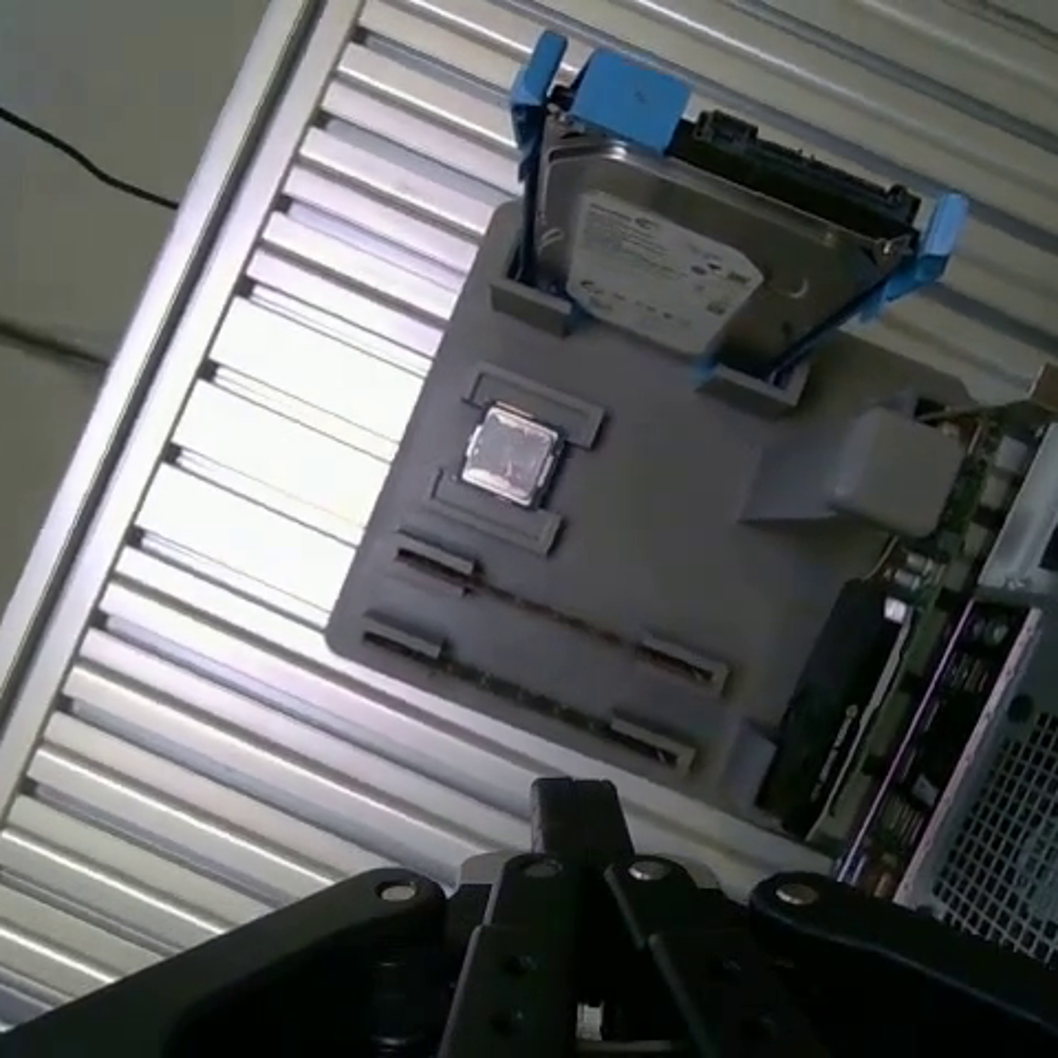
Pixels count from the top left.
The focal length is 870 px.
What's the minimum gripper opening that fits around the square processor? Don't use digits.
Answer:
thirty-six millimetres
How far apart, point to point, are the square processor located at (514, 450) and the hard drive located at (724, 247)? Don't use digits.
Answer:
one hundred thirty-one millimetres
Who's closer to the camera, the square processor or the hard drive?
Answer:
the hard drive
